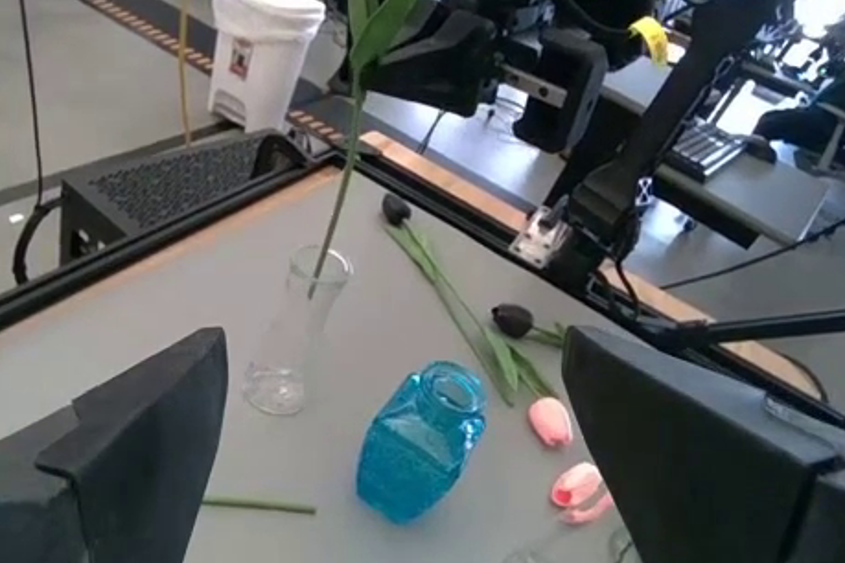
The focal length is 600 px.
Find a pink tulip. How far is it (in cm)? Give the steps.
Pixel: (547, 411)
Edges: (539, 399), (563, 445)
Apparent size = sqrt((563 - 539)**2 + (445 - 399)**2) = 52 px
True size ~ 4.5 cm
Depth = focal length * true size / apparent size = 600 * 4.5 / 52 = 51.9 cm
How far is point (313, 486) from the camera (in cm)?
45.1
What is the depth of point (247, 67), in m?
2.536
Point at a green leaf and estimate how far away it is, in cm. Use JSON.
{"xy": [372, 41], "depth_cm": 30.9}
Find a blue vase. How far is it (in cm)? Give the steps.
Pixel: (426, 433)
Edges: (377, 417), (465, 463)
Apparent size = sqrt((465 - 377)**2 + (463 - 417)**2) = 99 px
True size ~ 6.4 cm
Depth = focal length * true size / apparent size = 600 * 6.4 / 99 = 38.8 cm
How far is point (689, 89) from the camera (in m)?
0.623
